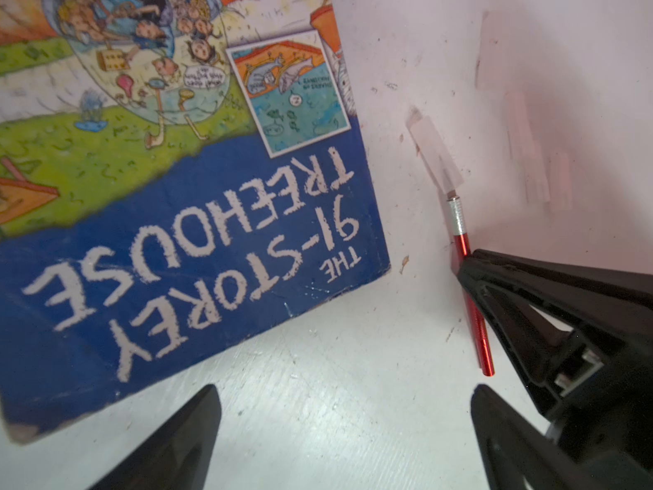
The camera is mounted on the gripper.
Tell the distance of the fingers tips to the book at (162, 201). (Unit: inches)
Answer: 3.4
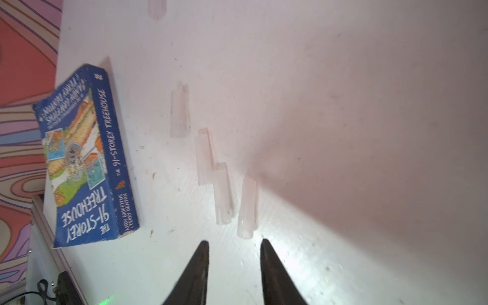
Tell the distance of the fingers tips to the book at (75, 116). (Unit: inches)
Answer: 10.0
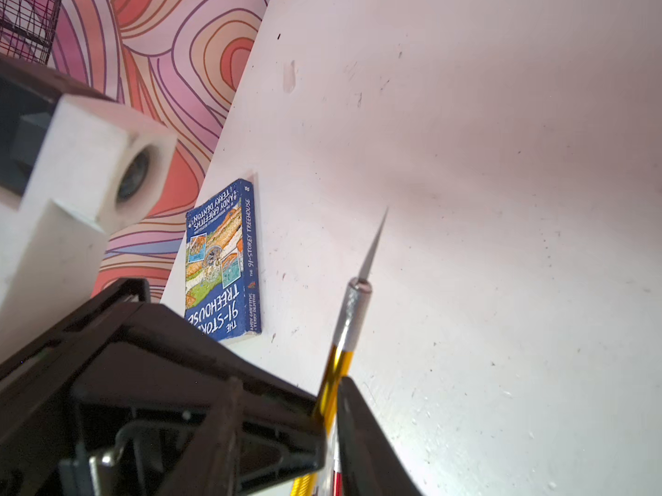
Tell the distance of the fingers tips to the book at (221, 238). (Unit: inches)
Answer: 14.0
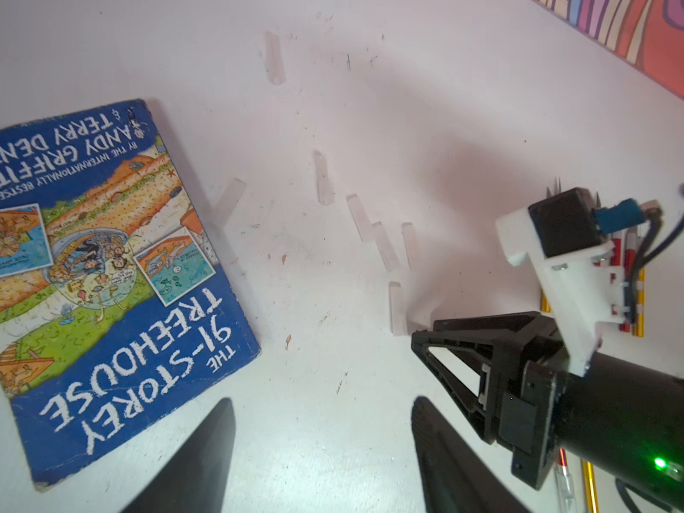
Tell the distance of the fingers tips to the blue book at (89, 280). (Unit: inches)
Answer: 6.7
